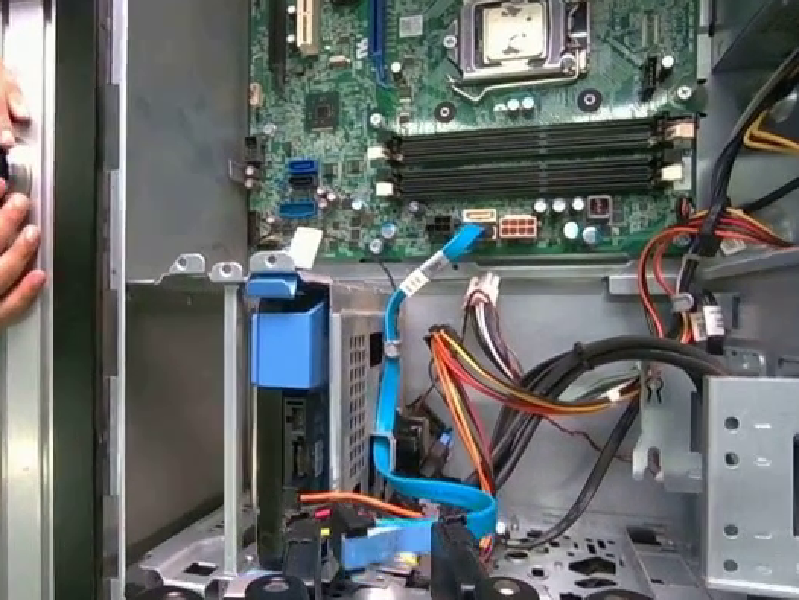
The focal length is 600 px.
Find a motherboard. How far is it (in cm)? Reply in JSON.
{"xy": [443, 86], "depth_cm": 34.4}
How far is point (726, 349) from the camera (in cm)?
25.8
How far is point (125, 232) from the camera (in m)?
0.228
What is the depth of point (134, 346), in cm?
27.2
